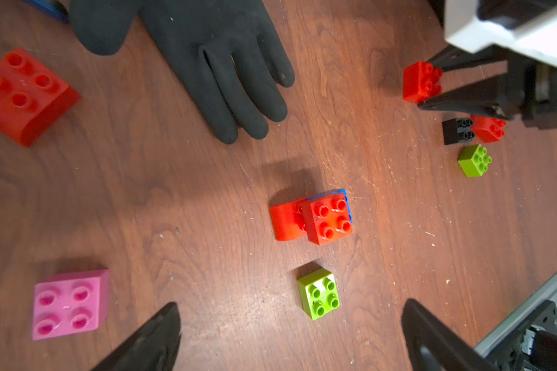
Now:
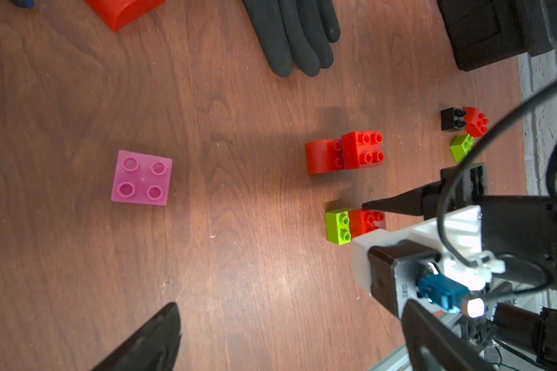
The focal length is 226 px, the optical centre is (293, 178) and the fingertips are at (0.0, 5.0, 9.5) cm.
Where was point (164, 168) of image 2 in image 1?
[89, 290]
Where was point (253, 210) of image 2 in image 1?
[211, 296]
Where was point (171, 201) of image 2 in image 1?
[112, 311]
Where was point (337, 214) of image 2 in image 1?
[307, 286]
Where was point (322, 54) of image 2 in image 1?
[272, 109]
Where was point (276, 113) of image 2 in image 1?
[228, 182]
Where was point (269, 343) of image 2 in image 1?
out of view
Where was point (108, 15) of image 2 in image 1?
[13, 134]
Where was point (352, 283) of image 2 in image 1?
[342, 347]
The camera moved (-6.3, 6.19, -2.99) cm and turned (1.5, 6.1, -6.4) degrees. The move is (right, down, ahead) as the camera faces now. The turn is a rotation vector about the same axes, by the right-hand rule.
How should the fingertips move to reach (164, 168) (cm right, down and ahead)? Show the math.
Same point in image 1: (89, 290)
Lens distortion: small
Corrected for the turn = (89, 290) rotated by (-1.5, -6.1, 6.4) degrees = (23, 283)
Disparity in x = 23 − 164 = -141 px
Pixels from centre = 23 − 293 = -270 px
Depth = (focal length × move right − pixels from centre × move ahead) ÷ disparity = (226 × (-6.3) − (-270) × (-2.99)) ÷ (-141) = (-1423.8 − 807.3) ÷ (-141) = -2231.1 ÷ (-141) = 15.8 cm
Right of the camera = (x − centre x) × depth ÷ focal length = (164 − 293) × 15.8 ÷ 226 = -9.0 cm
Down from the camera = (y − centre y) × depth ÷ focal length = (168 − 178) × 15.8 ÷ 226 = -0.7 cm
Offset = (right, down, depth) − fingertips = (-9.0, -0.7, 15.8) − (0.0, 5.0, 9.5) = (-9.0, -5.7, 6.3) cm
Would the fingertips close on that exact spot? no
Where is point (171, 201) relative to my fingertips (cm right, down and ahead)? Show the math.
Same point in image 1: (112, 311)
Lens distortion: small
Corrected for the turn = (112, 311) rotated by (-1.5, -6.1, 6.4) degrees = (49, 308)
Disparity in x = 49 − 171 = -122 px
Pixels from centre = 49 − 293 = -244 px
Depth = (focal length × move right − pixels from centre × move ahead) ÷ disparity = (226 × (-6.3) − (-244) × (-2.99)) ÷ (-122) = (-1423.8 − 729.56) ÷ (-122) = -2153.36 ÷ (-122) = 17.7 cm
Right of the camera = (x − centre x) × depth ÷ focal length = (171 − 293) × 17.7 ÷ 226 = -9.6 cm
Down from the camera = (y − centre y) × depth ÷ focal length = (201 − 178) × 17.7 ÷ 226 = 1.8 cm
Offset = (right, down, depth) − fingertips = (-9.6, 1.8, 17.7) − (0.0, 5.0, 9.5) = (-9.6, -3.2, 8.2) cm
Would the fingertips close on that exact spot? no
